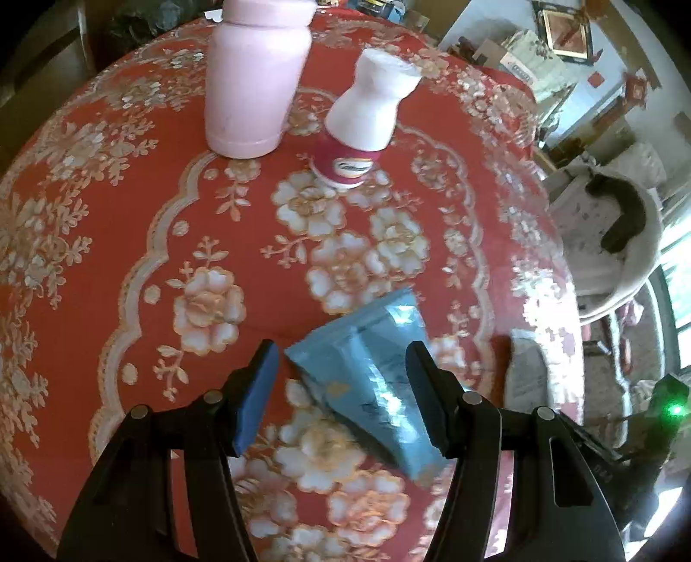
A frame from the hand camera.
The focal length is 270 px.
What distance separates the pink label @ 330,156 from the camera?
17.7 cm
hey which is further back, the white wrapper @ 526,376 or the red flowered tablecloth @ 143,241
the white wrapper
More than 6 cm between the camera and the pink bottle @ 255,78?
yes
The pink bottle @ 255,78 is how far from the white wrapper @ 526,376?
30.6 cm
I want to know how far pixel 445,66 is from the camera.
39.5 cm
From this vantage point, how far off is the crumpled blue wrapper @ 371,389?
13.0 cm
